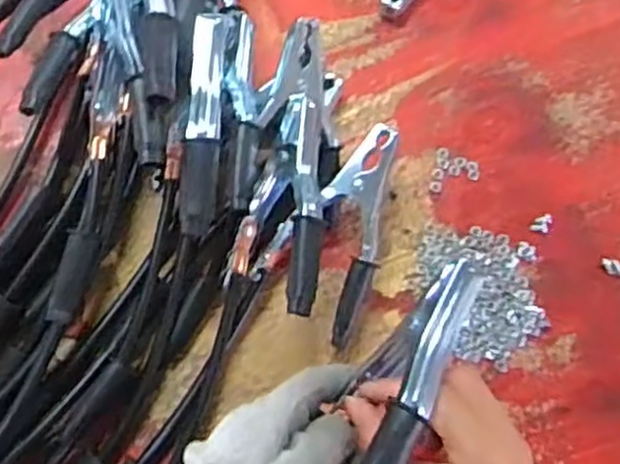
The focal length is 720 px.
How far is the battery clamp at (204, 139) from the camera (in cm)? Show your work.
Edges: (214, 13), (194, 239)
Real size ≈ 14.8 cm
Size in pixels = √((214 − 194)² + (239 − 13)²) = 227 px
Depth = focal length × real size ÷ size in pixels = 720 × 14.8 ÷ 227 = 46.9 cm
